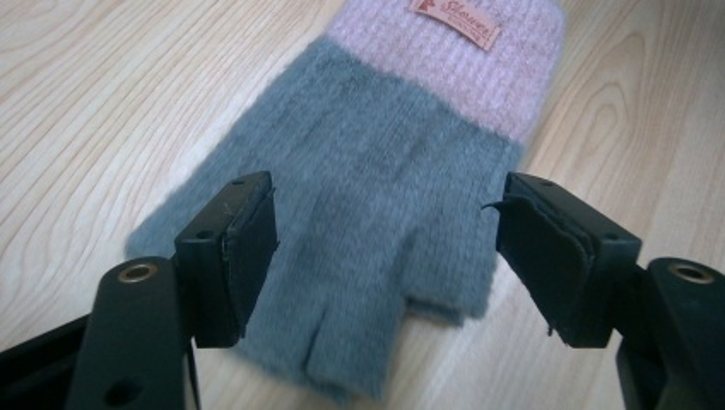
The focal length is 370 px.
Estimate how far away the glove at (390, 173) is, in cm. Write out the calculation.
Physical size ~ 11.8 cm
Edges: (282, 74), (492, 267)
Size in pixels = sqrt((492 - 282)**2 + (267 - 74)**2) = 285 px
Depth = focal length * physical size / size in pixels = 370 * 11.8 / 285 = 15.3 cm
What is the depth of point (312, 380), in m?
0.12
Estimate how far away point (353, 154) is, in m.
0.15
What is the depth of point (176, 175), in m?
0.14
